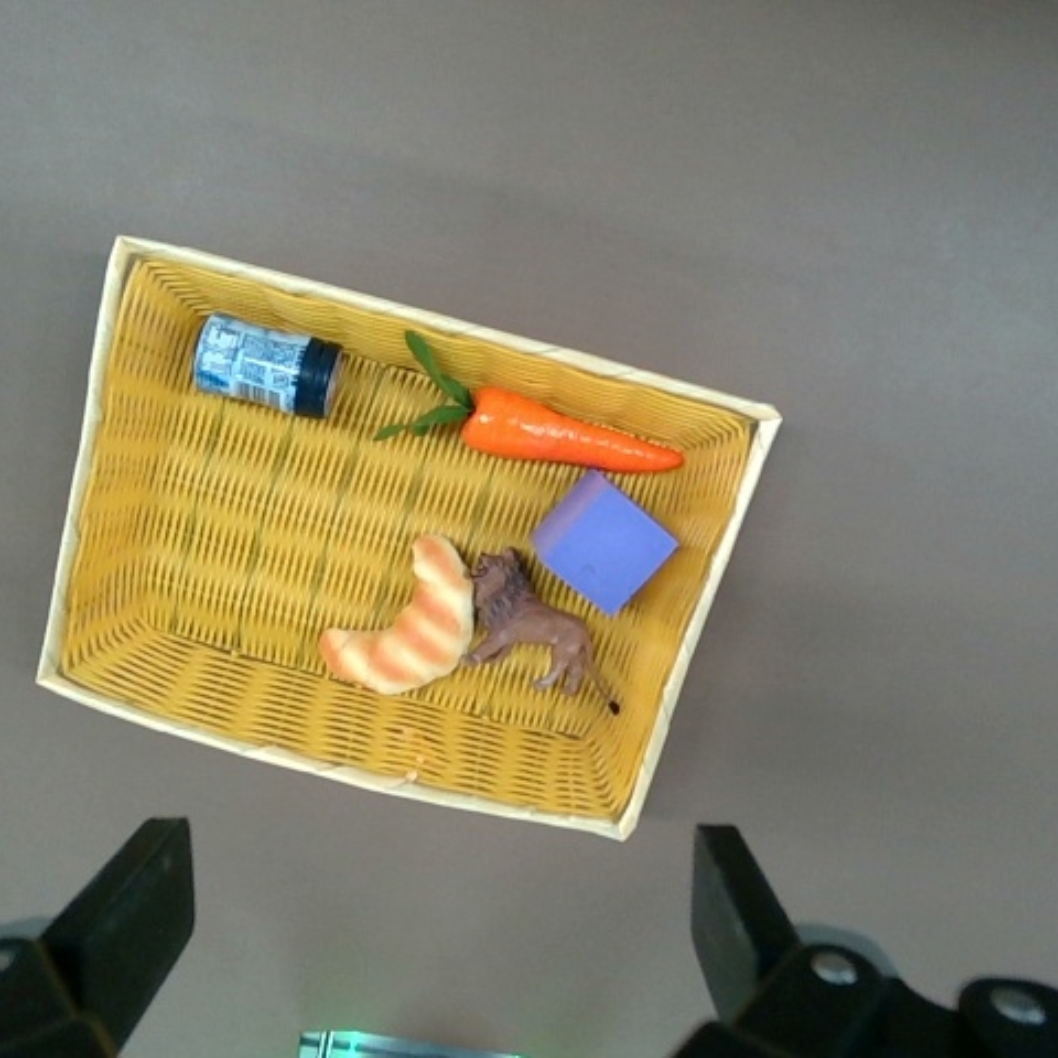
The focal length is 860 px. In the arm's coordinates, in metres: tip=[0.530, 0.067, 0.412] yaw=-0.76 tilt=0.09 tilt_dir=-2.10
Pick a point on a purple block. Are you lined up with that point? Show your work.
Purple block: at (607, 541)
Going straight down, the gripper lands at: (472, 499)
Offset right in the picture ~ 0.080 m
Offset up in the picture ~ -0.017 m
Picture right, in the arm's axes = (cos(yaw), sin(yaw)) = (cos(-0.76), sin(-0.76)) = (0.725, -0.689)
Picture up, in the arm's axes = (-sin(yaw), cos(yaw)) = (0.689, 0.725)
Move = offset right * picture right + offset up * picture up = 0.080 * (0.725, -0.689) + (-0.017) * (0.689, 0.725) = (0.046, -0.067) m
New position = tip + move = (0.530, 0.067) + (0.046, -0.067) = (0.576, 0.000) m
Length of the move = sqrt(0.046**2 + (-0.067)**2) = 0.081 m
Lined up (within 0.02 m)? 0.081 >= 0.02, so no
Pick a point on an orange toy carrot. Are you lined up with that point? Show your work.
Orange toy carrot: at (569, 428)
Going straight down, the gripper lands at: (472, 499)
Offset right in the picture ~ 0.061 m
Offset up in the picture ~ 0.047 m
Picture right, in the arm's axes = (cos(yaw), sin(yaw)) = (cos(-0.76), sin(-0.76)) = (0.725, -0.689)
Picture up, in the arm's axes = (-sin(yaw), cos(yaw)) = (0.689, 0.725)
Move = offset right * picture right + offset up * picture up = 0.061 * (0.725, -0.689) + 0.047 * (0.689, 0.725) = (0.077, -0.008) m
New position = tip + move = (0.530, 0.067) + (0.077, -0.008) = (0.607, 0.059) m
Length of the move = sqrt(0.077**2 + (-0.008)**2) = 0.077 m
Lined up (within 0.02 m)? 0.077 >= 0.02, so no
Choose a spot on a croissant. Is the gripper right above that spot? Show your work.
Croissant: at (402, 629)
Going straight down, the gripper lands at: (472, 499)
Offset right in the picture ~ -0.047 m
Offset up in the picture ~ -0.081 m
Picture right, in the arm's axes = (cos(yaw), sin(yaw)) = (cos(-0.76), sin(-0.76)) = (0.725, -0.689)
Picture up, in the arm's axes = (-sin(yaw), cos(yaw)) = (0.689, 0.725)
Move = offset right * picture right + offset up * picture up = -0.047 * (0.725, -0.689) + (-0.081) * (0.689, 0.725) = (-0.090, -0.026) m
New position = tip + move = (0.530, 0.067) + (-0.090, -0.026) = (0.440, 0.041) m
Length of the move = sqrt((-0.090)**2 + (-0.026)**2) = 0.094 m
Lined up (within 0.02 m)? 0.094 >= 0.02, so no
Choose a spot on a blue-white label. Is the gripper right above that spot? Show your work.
Blue-white label: at (267, 364)
Going straight down, the gripper lands at: (472, 499)
Offset right in the picture ~ -0.115 m
Offset up in the picture ~ 0.089 m
Picture right, in the arm's axes = (cos(yaw), sin(yaw)) = (cos(-0.76), sin(-0.76)) = (0.725, -0.689)
Picture up, in the arm's axes = (-sin(yaw), cos(yaw)) = (0.689, 0.725)
Move = offset right * picture right + offset up * picture up = -0.115 * (0.725, -0.689) + 0.089 * (0.689, 0.725) = (-0.022, 0.144) m
New position = tip + move = (0.530, 0.067) + (-0.022, 0.144) = (0.508, 0.211) m
Length of the move = sqrt((-0.022)**2 + 0.144**2) = 0.146 m
Lined up (within 0.02 m)? 0.146 >= 0.02, so no
